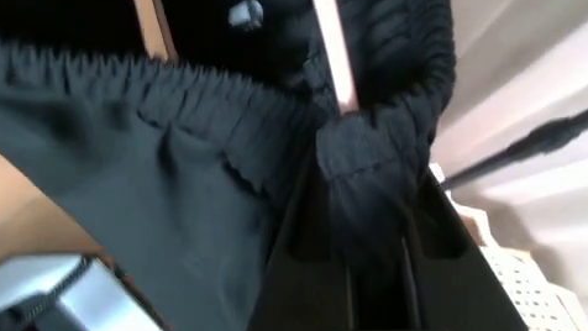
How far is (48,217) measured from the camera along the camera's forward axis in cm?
104.6

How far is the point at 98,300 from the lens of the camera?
2.727 feet

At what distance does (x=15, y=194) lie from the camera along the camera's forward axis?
103.5 cm

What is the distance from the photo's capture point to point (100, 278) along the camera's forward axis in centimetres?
84.2

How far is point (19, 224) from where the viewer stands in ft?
3.345

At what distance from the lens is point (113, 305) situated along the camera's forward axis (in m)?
0.833

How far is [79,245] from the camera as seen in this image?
1.053 meters

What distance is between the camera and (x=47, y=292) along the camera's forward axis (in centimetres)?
81.7
